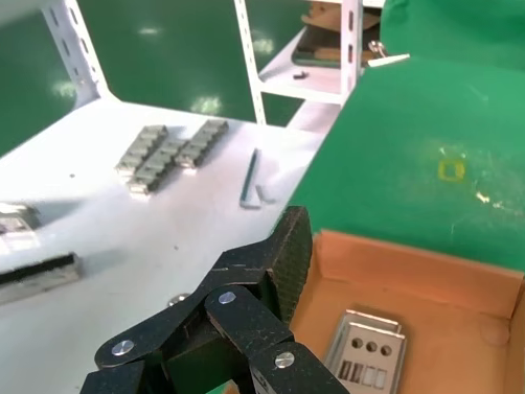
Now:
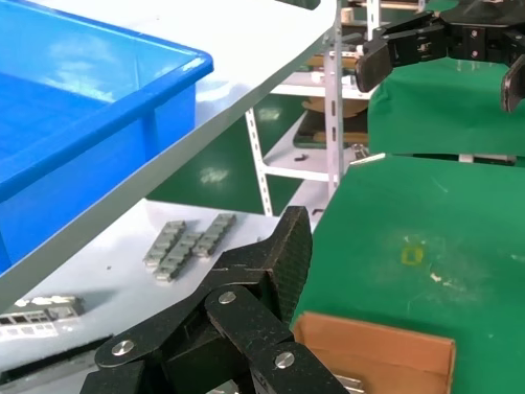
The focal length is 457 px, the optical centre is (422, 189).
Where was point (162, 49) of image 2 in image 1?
out of view
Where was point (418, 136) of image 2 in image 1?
[437, 51]
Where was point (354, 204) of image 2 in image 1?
[374, 108]
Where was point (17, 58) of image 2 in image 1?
out of view
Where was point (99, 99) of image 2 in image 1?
out of view
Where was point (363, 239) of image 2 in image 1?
[388, 149]
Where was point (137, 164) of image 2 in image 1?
out of view
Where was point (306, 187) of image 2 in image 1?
[307, 110]
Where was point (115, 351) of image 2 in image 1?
on the gripper
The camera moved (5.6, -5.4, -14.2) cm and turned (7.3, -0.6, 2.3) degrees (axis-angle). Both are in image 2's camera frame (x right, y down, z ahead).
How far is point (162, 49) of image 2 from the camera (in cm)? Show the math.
Same point in image 1: out of view, so can't triangulate
Estimated depth: about 37.3 cm
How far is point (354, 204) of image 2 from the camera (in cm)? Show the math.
Same point in image 1: (374, 108)
Lens distortion: small
Without the rotation = (374, 108) rotated by (-7.3, 0.6, -2.3) degrees = (377, 169)
Parallax in y = 169 - 204 = -35 px
Pixels from centre = 169 - 189 = -20 px
Depth = (focal length * move down - pixels from centre * move ahead) / parallax = (457 * (-5.4) - (-20) * (-14.2)) / (-35) = (-2467.8 - 284) / (-35) = -2751.8 / (-35) = 78.6 cm
